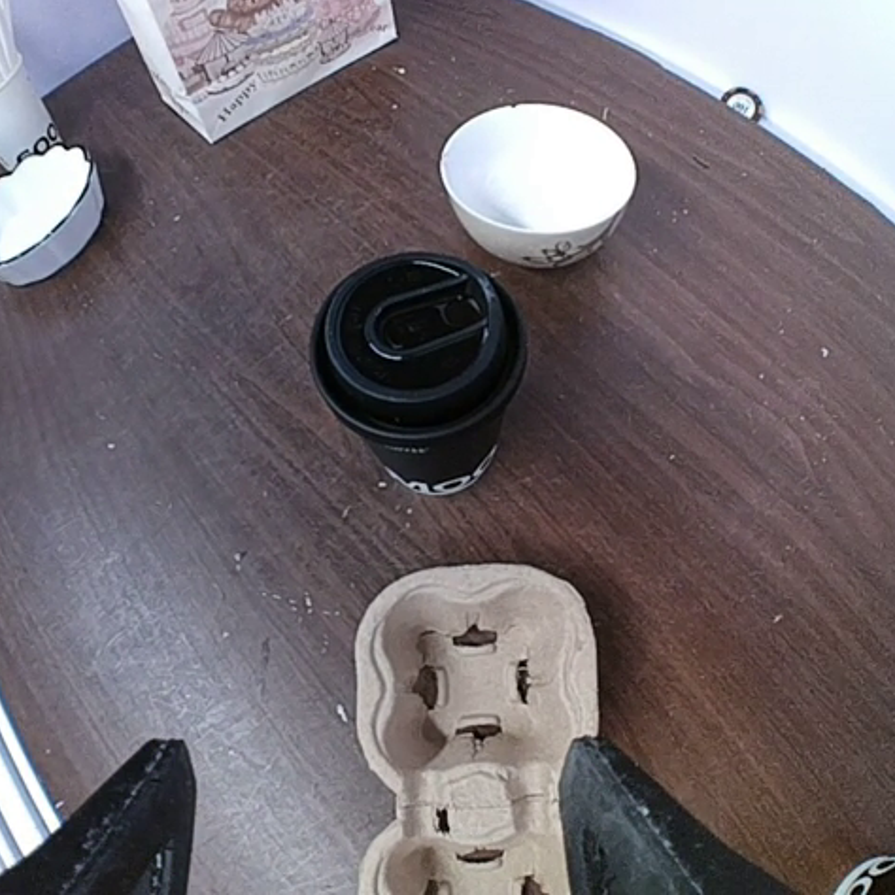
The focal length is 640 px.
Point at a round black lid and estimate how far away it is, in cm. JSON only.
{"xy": [414, 323], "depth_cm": 24.9}
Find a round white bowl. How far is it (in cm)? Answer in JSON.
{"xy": [539, 178], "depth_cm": 39.2}
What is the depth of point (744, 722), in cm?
26.2
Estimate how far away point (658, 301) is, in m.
0.366
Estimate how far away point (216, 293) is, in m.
0.431
